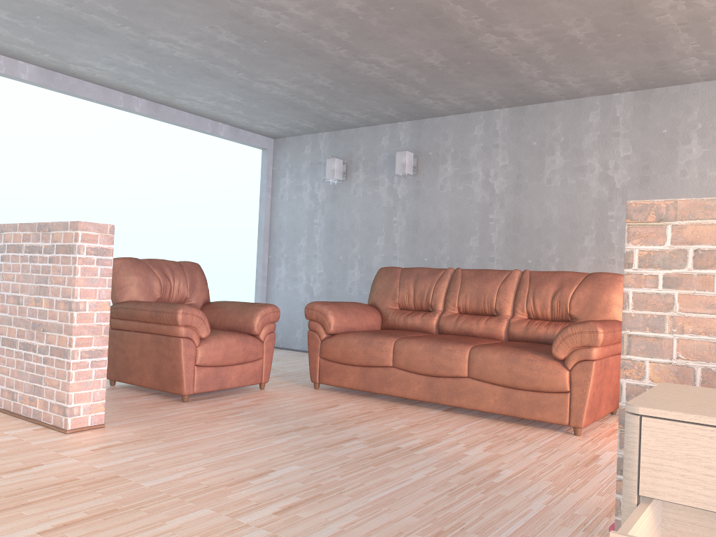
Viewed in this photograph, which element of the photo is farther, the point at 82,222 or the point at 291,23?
the point at 291,23

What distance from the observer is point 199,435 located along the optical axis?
3.16 meters

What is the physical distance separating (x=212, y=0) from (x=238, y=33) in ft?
1.61

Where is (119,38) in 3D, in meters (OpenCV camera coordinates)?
(-1.70, -1.64, 4.42)

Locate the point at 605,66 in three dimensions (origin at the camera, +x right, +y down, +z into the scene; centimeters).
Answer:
(180, -147, 452)

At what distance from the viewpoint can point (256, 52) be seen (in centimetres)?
457

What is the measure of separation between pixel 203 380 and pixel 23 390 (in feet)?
3.47

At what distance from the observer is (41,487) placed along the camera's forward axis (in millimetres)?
2309

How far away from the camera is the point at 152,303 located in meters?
4.04

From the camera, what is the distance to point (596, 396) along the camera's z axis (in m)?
3.59

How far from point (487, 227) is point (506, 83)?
134 centimetres

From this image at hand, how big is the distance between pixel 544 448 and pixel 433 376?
1.00 m

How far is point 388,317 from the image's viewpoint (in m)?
4.98

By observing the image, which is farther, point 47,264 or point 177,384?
point 177,384

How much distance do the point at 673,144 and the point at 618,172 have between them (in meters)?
0.45

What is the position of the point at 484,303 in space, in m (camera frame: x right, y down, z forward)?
(0.94, 0.26, 4.60)

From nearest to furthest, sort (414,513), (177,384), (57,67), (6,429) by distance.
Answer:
(414,513) < (6,429) < (177,384) < (57,67)

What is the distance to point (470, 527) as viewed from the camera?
211 centimetres

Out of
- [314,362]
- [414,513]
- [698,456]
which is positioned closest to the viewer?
[698,456]

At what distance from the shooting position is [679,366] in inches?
59.3

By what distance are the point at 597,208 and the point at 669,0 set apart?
6.53 feet

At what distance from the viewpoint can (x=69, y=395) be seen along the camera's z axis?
3071mm
